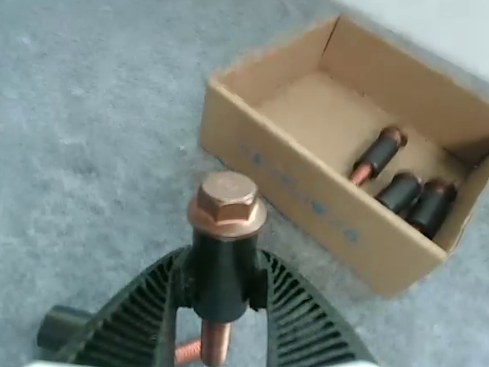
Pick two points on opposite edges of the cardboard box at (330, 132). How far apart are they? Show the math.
Physical size: about 15.5 cm
Opposite edges: (230, 69), (467, 219)
Apparent size = sqrt((467 - 230)^2 + (219 - 69)^2) = 280 px
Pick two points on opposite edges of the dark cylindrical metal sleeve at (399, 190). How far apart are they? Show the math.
Physical size: about 1.8 cm
Opposite edges: (391, 182), (412, 202)
Apparent size = sqrt((412 - 391)^2 + (202 - 182)^2) = 29 px
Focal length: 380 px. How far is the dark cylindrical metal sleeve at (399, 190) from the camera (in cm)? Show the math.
Depth = focal length * physical size / apparent size = 380 * 1.8 / 29 = 23.6 cm
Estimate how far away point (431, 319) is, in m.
0.211
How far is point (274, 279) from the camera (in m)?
0.108
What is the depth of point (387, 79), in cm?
30.1
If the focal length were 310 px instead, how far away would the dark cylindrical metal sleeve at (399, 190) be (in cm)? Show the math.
Depth = focal length * physical size / apparent size = 310 * 1.8 / 29 = 19.2 cm
